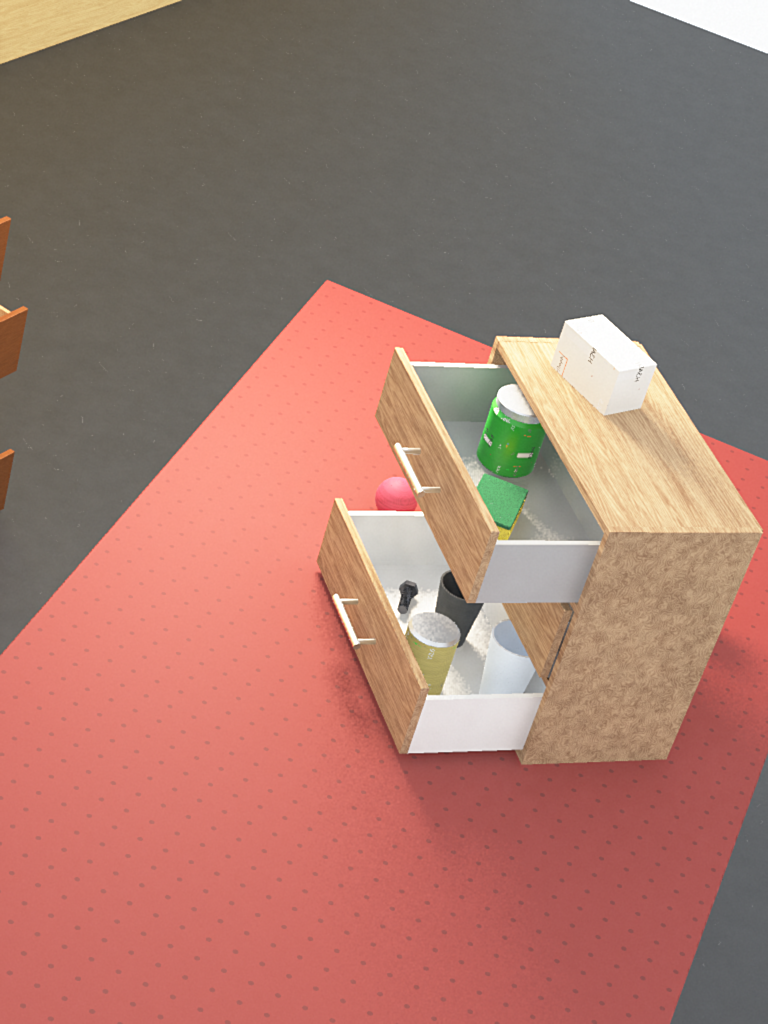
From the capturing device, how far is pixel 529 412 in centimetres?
329.5

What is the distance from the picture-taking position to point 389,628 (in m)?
3.279

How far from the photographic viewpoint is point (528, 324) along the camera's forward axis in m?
6.040

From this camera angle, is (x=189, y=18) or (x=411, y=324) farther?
(x=189, y=18)

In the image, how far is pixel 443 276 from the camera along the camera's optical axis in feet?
20.106

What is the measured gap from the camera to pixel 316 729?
3261mm

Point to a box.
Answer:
[603,365]

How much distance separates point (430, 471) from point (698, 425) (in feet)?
8.978

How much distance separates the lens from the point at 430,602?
3528 millimetres

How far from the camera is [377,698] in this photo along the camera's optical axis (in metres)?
3.317

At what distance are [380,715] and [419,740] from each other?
96mm

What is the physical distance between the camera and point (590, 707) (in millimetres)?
3275

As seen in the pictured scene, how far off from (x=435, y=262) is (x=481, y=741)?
3.050m

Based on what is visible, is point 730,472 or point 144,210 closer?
point 730,472

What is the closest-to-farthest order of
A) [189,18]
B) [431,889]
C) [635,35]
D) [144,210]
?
1. [431,889]
2. [144,210]
3. [189,18]
4. [635,35]

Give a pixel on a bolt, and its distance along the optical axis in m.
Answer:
(406, 595), 3.495 m

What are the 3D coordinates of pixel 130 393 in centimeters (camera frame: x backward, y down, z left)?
(-536.0, -26.5, 56.8)

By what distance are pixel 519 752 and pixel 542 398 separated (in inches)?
19.32

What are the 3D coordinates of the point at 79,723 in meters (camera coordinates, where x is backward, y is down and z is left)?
(-3.154, 0.279, 0.401)
